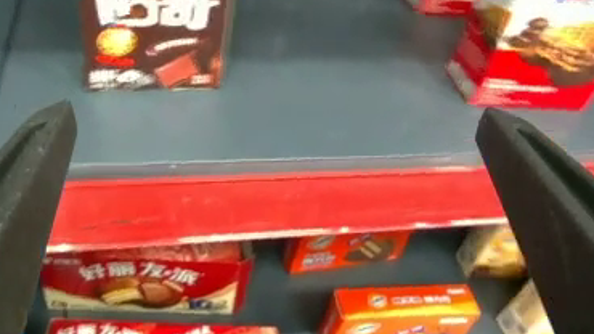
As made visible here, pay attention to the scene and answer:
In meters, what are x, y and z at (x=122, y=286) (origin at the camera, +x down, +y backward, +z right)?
(0.127, -0.551, -0.185)

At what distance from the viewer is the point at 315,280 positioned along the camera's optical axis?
25.42 inches

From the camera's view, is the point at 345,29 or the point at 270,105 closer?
the point at 270,105

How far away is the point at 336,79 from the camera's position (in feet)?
1.096

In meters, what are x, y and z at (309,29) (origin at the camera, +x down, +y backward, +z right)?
(-0.099, -0.377, 0.008)

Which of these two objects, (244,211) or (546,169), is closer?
(546,169)

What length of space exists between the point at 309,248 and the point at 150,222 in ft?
1.247

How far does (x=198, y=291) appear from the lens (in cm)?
56.8

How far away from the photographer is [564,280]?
9.7cm

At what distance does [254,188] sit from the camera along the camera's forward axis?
10.20 inches

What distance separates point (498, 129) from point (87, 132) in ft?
0.685

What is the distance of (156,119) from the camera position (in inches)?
10.93

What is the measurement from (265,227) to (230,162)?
0.041 meters

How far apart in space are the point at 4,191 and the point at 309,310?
556 millimetres

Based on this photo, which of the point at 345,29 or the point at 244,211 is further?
the point at 345,29

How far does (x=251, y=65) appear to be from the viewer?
33.2cm

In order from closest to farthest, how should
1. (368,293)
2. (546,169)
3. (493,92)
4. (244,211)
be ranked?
1. (546,169)
2. (244,211)
3. (493,92)
4. (368,293)

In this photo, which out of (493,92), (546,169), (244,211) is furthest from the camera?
(493,92)

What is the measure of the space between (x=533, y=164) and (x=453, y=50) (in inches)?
11.85

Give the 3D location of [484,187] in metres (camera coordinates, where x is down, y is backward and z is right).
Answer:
(0.011, -0.305, 0.103)

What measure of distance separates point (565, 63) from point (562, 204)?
27.0 cm

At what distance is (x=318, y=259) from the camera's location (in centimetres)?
64.9

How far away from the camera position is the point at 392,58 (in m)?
0.364
